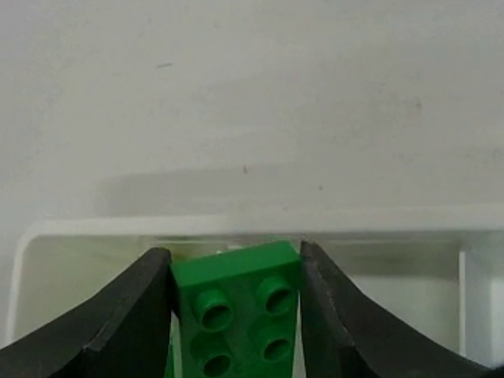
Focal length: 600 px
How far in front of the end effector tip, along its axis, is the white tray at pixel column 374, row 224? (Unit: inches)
0.6 in
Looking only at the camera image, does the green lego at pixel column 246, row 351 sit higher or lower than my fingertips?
lower
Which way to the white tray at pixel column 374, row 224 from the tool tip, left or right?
right
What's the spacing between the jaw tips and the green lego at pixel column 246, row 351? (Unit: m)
0.024 m
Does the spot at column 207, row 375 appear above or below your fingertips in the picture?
below
